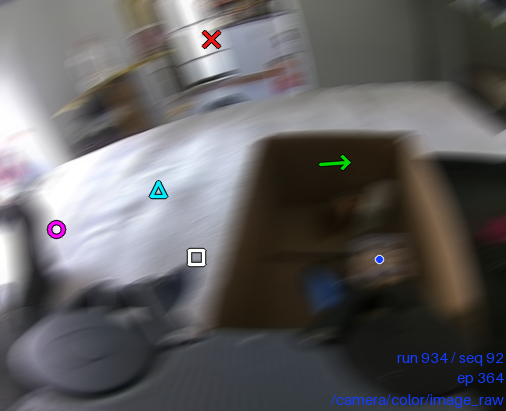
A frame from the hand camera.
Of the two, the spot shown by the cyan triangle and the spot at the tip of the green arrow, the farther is the spot shown by the cyan triangle.
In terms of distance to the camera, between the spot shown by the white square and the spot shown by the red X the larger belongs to the spot shown by the red X.
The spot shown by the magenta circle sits 442 mm from the camera.
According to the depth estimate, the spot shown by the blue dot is 156 mm from the camera.
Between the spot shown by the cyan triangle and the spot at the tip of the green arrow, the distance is 324 mm.
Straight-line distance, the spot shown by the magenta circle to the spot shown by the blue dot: 651 mm.
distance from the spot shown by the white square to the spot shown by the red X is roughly 3113 mm
